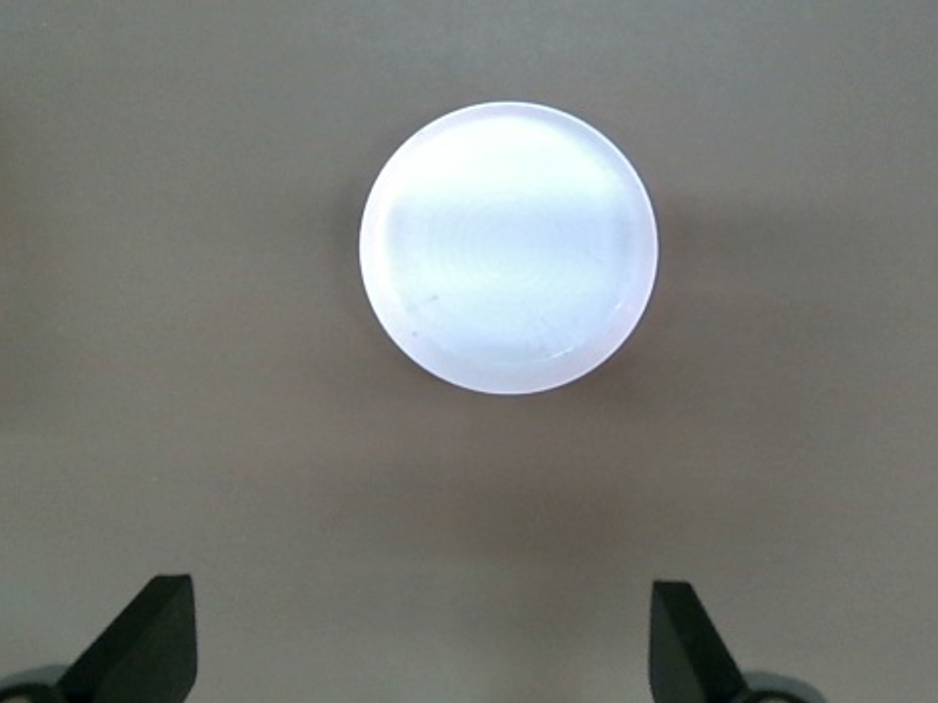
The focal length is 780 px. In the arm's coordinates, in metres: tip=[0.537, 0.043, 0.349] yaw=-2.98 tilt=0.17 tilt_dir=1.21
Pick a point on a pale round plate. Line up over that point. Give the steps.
Pale round plate: pixel (509, 242)
Going straight down, the gripper lands at: (504, 269)
Error right in the picture ≈ 0.003 m
Error up in the picture ≈ 0.018 m
Picture right, in the arm's axes = (cos(yaw), sin(yaw)) = (cos(-2.98), sin(-2.98)) = (-0.987, -0.161)
Picture up, in the arm's axes = (-sin(yaw), cos(yaw)) = (0.161, -0.987)
Move = error right × picture right + error up × picture up = 0.003 × (-0.987, -0.161) + 0.018 × (0.161, -0.987) = (0.000, -0.018) m
Goal = tip + move = (0.537, 0.043) + (0.000, -0.018) = (0.537, 0.025) m
Distance to move = √(0.000² + (-0.018)²) = 0.018 m
Lined up to begin with (within 0.02 m)? 0.018 < 0.02, so yes
